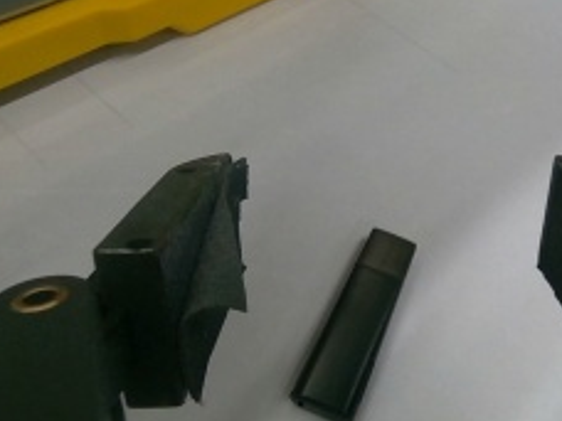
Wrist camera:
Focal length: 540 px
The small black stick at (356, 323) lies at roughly 150 millimetres from the camera.
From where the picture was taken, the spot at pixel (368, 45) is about 230 millimetres away.
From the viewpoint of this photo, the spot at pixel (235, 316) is 159 millimetres away.
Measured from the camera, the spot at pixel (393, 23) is 239 millimetres away.
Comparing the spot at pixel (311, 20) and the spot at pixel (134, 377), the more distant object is the spot at pixel (311, 20).
